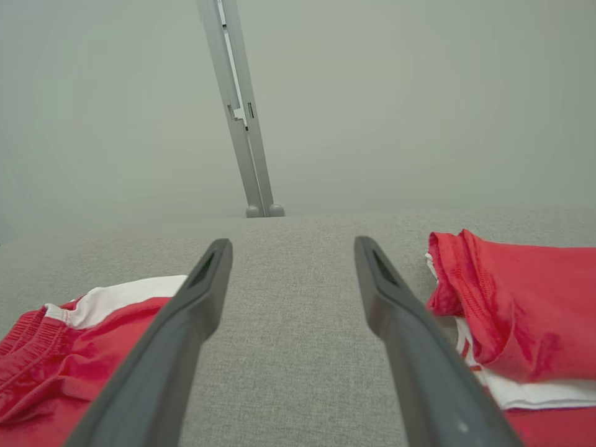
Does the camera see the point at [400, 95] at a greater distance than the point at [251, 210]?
no
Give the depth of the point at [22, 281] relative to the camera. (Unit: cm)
approximately 40.0 cm
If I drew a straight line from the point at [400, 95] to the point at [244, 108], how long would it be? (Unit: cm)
approximately 34.8 cm
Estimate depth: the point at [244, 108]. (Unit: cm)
approximately 71.6 cm
